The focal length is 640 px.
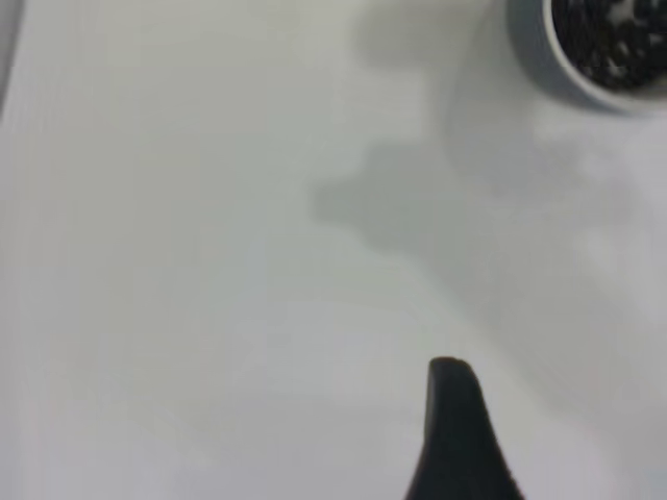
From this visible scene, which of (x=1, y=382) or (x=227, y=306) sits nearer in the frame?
(x=227, y=306)

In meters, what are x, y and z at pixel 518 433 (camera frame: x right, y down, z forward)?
(0.105, 0.104, 0.380)

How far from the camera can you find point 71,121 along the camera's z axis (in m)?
0.366

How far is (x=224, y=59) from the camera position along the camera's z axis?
0.341 m

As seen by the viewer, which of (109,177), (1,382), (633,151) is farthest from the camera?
(1,382)

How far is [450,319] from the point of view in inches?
14.31

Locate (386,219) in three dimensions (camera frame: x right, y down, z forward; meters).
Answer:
(0.025, -0.021, 0.351)

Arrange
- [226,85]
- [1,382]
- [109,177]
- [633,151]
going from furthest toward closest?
[1,382], [109,177], [226,85], [633,151]

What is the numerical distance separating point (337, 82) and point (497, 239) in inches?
4.69

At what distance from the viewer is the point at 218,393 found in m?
0.404

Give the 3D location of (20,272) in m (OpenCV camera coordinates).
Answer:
(-0.200, 0.009, 0.402)

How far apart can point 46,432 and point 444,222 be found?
0.303 m

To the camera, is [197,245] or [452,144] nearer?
[452,144]

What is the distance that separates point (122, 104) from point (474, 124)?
0.634ft

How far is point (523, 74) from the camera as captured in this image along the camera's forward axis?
317mm

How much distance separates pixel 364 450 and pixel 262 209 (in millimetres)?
164

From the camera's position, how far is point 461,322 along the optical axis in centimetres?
36.3

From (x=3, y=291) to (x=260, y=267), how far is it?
0.170 meters

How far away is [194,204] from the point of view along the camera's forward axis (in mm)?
369

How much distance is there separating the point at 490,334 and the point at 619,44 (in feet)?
0.535

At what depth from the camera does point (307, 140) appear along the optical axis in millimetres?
346

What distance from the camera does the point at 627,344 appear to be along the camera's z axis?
1.152ft

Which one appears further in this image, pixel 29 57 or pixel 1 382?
pixel 1 382
